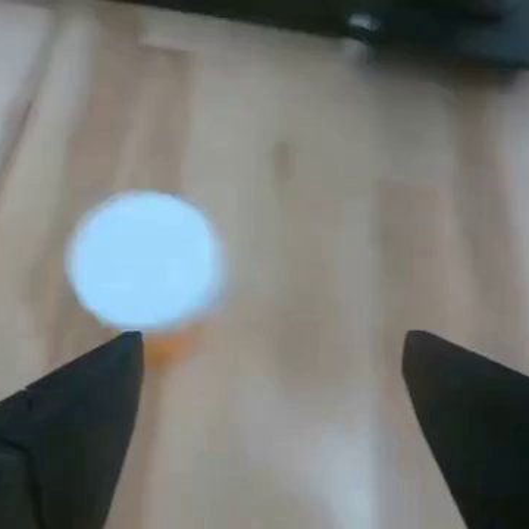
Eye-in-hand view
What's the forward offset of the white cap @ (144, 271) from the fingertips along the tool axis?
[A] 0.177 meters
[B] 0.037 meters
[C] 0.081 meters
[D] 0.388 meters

[B]

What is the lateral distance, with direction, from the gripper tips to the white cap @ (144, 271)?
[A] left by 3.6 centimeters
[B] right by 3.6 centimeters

[A]

